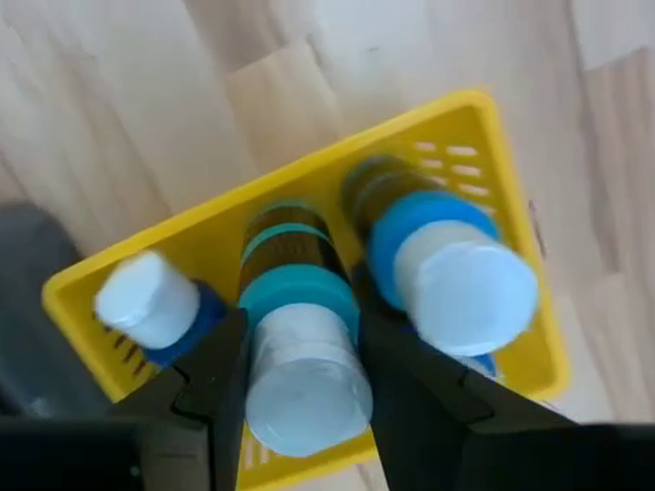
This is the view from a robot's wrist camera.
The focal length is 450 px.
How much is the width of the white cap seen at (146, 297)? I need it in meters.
It measures about 0.031 meters.
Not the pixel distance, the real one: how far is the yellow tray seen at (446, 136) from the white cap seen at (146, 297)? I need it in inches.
It's about 4.4 inches.
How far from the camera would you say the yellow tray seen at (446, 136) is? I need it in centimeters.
I'd say 15.0 centimeters.
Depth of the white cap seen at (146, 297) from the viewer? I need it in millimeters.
It's about 139 millimeters away.
